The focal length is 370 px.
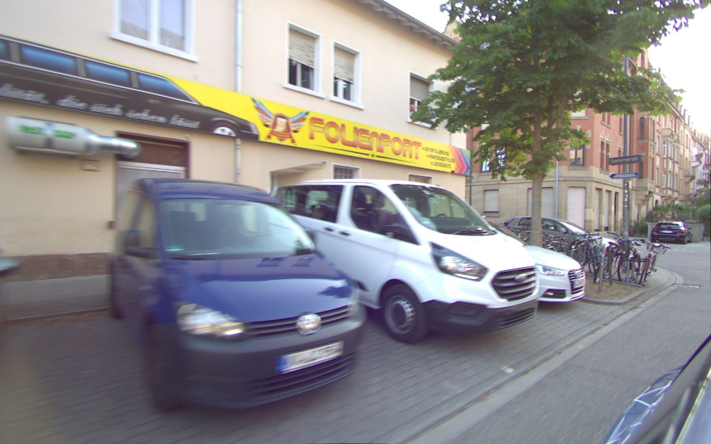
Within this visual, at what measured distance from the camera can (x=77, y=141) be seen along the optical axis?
6.42 metres

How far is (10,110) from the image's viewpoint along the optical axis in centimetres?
625

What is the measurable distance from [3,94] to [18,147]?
3.03ft

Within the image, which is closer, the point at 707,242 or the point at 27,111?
the point at 27,111

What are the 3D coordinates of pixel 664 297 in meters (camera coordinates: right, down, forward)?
(6.24, 1.52, 7.32)

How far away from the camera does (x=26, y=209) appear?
639 cm

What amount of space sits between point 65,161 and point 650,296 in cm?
1153

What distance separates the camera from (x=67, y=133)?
20.7 feet

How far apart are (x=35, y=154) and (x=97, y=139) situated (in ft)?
3.41

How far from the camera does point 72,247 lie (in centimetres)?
680

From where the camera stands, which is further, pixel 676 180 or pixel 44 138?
pixel 676 180

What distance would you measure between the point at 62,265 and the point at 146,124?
301 centimetres

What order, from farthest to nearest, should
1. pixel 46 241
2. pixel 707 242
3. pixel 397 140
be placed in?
1. pixel 707 242
2. pixel 397 140
3. pixel 46 241

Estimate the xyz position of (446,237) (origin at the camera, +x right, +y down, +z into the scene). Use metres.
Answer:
(1.07, 0.22, 4.15)

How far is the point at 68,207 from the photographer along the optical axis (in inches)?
267

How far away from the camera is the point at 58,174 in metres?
6.68

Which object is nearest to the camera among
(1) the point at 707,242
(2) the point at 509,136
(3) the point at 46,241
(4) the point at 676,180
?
(3) the point at 46,241

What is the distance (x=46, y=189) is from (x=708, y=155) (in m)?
96.3

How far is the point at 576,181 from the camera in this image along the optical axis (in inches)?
1081

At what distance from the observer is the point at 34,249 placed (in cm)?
646

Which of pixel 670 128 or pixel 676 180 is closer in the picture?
pixel 670 128

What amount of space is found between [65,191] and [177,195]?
466cm

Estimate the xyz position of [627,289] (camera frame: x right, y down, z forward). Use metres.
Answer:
(5.69, 1.43, 7.57)
